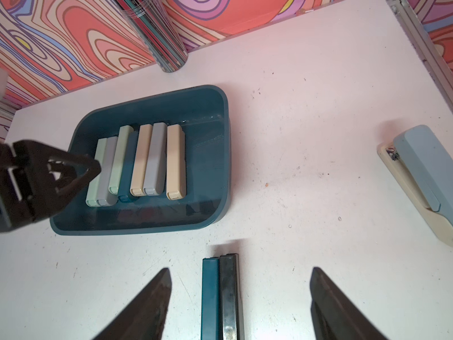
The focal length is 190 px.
<question>Move the jaws to point at the dark teal storage box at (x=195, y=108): how far each way?</question>
<answer>0.106 metres to the left, 0.016 metres up.</answer>
<question>How far does the camera sit from the dark teal storage box?</question>
<answer>0.409 metres.</answer>
